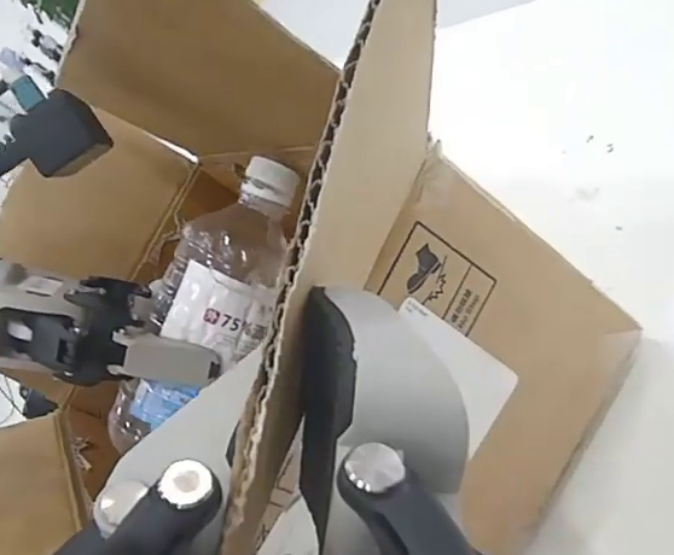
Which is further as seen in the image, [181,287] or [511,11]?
[511,11]

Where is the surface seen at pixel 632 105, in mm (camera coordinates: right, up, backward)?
(185, 108, -392)

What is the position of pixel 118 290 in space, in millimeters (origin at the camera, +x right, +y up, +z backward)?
(-135, -9, -340)

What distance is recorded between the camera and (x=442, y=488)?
0.089 m

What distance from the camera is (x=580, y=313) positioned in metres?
0.249

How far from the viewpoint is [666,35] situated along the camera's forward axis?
15.77 inches

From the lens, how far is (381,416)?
0.091 m

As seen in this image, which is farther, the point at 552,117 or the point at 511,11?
the point at 511,11

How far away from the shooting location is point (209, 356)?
11.41 inches

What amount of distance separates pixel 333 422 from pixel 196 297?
215 millimetres

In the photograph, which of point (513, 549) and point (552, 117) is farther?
point (552, 117)

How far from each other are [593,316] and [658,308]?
78mm

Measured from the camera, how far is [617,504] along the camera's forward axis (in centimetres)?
26.8

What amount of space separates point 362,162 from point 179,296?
0.196 meters

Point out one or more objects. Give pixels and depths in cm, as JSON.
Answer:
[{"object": "bottle", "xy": [221, 276], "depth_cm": 30.3}]

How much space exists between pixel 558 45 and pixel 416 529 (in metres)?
0.488

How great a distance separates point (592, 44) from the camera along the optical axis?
1.487ft

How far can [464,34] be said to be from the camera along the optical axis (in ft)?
1.979
